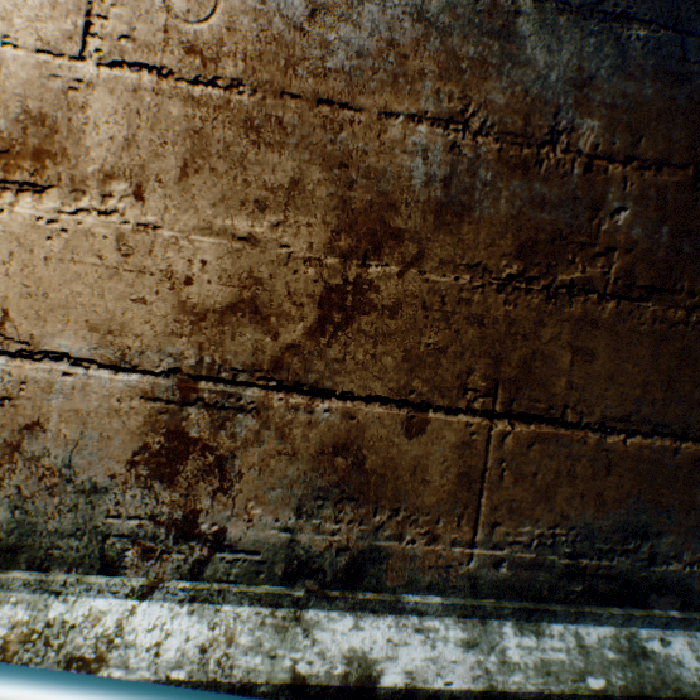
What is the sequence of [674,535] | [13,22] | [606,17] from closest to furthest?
[13,22] < [606,17] < [674,535]

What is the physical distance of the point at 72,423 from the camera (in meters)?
0.90

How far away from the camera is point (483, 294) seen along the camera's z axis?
93 centimetres

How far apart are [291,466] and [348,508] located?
0.17 m

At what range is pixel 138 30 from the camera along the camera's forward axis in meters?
0.84

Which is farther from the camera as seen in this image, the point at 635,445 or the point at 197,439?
the point at 635,445

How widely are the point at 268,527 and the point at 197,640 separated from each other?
9.8 inches

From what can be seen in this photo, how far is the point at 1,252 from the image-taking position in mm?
861

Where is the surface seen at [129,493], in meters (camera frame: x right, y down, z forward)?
(-0.48, 0.31, 0.92)

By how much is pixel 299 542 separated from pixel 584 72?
129 centimetres

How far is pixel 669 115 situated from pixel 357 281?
0.87 m

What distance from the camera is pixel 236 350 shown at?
2.98ft

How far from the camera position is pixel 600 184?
0.93 meters

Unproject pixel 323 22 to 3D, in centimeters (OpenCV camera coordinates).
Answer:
(-6, -73, 86)

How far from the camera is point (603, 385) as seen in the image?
97 centimetres

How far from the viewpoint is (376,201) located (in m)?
0.90

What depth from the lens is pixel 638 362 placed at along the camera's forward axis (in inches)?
38.3

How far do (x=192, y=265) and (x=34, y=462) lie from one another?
20.9 inches

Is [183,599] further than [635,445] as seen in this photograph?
No

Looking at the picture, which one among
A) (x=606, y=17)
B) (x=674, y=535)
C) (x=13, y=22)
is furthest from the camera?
(x=674, y=535)

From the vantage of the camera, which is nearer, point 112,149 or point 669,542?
point 112,149

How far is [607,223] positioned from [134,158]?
109 centimetres

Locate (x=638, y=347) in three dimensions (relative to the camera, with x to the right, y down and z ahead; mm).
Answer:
(716, -8, 969)
